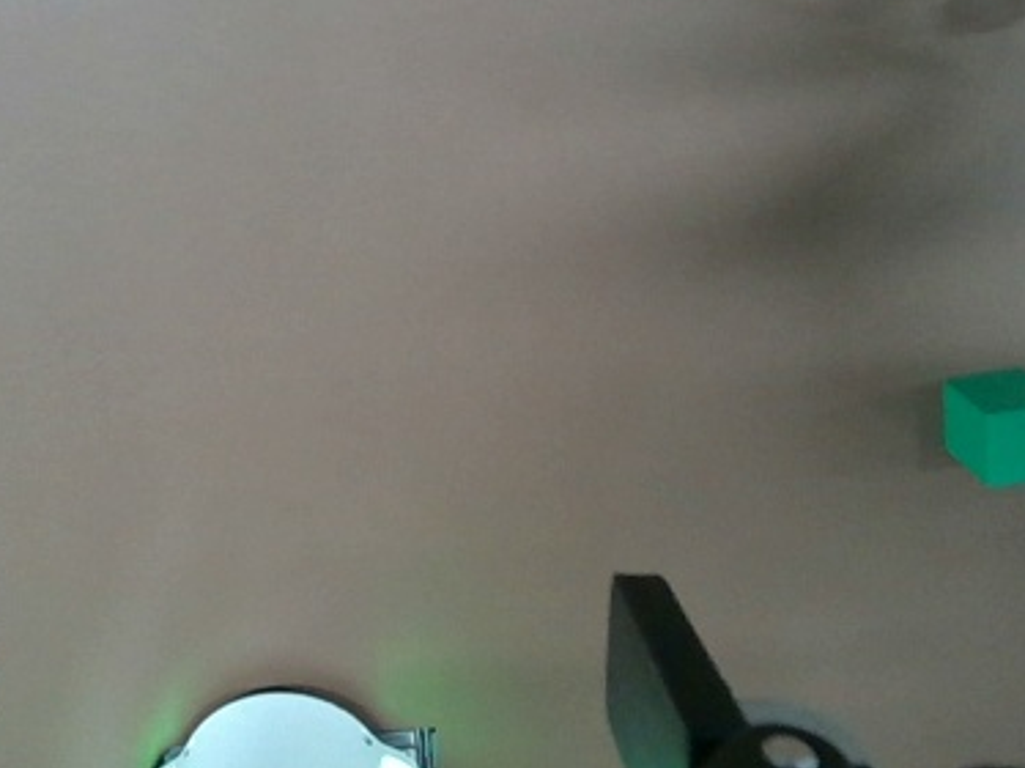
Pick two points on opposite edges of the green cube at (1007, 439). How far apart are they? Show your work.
True size ≈ 7.1 cm
Edge pixels: (1007, 371), (1007, 484)
Size in pixels = 484 - 371 = 113 px
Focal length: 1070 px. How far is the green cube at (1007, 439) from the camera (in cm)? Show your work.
Distance = focal length · true size / size in pixels = 1070 · 7.1 / 113 = 67.2 cm
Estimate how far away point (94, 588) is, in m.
0.71
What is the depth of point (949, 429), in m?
0.66
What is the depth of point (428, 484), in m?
0.68
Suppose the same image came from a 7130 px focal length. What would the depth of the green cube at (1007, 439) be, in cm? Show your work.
Distance = focal length · true size / size in pixels = 7130 · 7.1 / 113 = 448.0 cm
